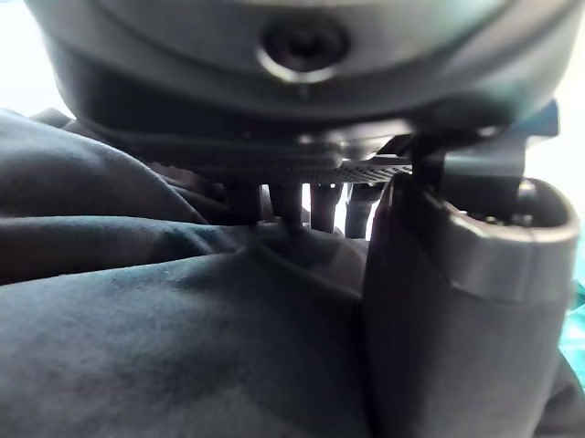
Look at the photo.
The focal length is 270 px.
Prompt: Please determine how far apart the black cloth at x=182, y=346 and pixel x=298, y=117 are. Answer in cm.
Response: 6.2 cm

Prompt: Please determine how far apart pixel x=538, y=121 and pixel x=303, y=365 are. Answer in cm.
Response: 7.7 cm

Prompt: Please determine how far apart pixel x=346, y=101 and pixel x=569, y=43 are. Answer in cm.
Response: 3.4 cm

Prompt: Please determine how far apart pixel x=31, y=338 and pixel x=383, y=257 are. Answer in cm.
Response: 8.6 cm

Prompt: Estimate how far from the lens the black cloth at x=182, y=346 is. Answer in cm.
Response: 7.0 cm

